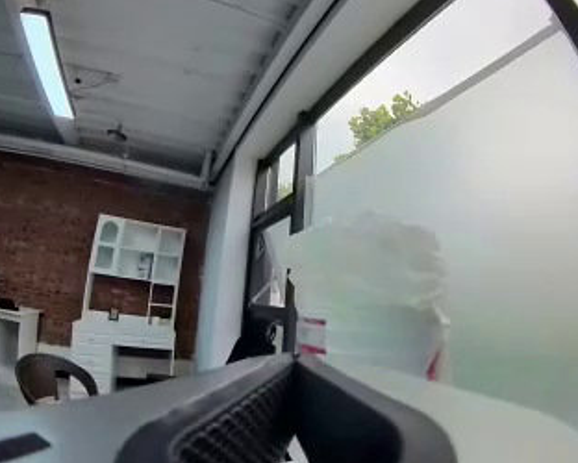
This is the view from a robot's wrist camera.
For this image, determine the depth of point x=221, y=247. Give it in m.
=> Approx. 2.636 m
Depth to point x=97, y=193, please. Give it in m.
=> Approx. 3.066 m
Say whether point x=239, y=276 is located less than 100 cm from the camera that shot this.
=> No
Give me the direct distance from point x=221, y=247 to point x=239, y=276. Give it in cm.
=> Approx. 33.3 cm
